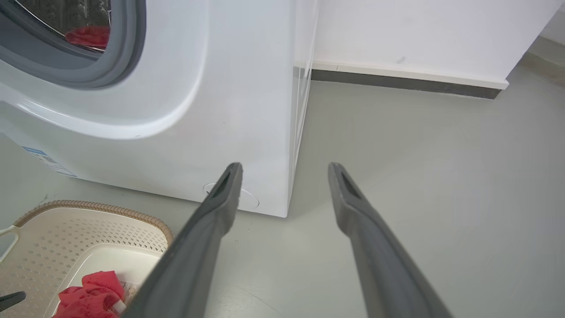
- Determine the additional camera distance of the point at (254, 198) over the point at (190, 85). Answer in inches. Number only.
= 6.8
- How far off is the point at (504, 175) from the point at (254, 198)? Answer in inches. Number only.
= 26.5
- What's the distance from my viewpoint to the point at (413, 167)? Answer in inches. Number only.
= 23.0
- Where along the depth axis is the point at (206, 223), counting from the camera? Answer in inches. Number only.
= 3.0
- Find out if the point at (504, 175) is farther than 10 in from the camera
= yes
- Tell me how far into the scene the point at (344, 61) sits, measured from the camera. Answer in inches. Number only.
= 30.5
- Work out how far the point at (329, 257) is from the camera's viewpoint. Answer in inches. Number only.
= 17.7
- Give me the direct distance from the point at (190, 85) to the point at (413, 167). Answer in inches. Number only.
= 23.1
